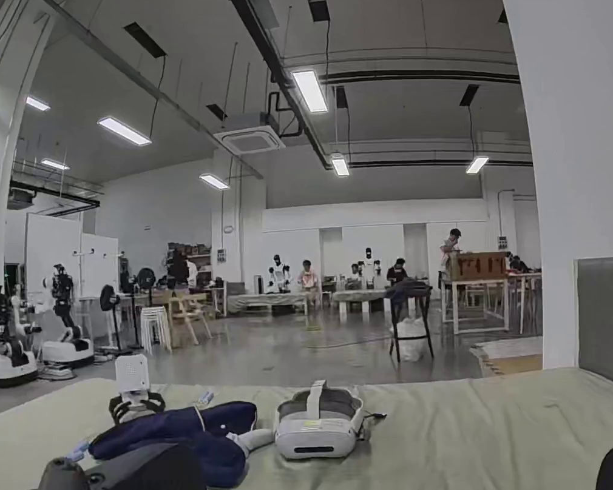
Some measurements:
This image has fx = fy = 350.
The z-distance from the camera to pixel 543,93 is one hundred twenty-three centimetres.
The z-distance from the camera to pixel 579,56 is eighty-eight centimetres.
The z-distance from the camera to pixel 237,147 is six hundred forty-three centimetres.
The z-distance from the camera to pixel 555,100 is one hundred twelve centimetres.
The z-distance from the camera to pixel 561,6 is ninety-three centimetres.
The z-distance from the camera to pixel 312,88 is four hundred sixty-five centimetres.
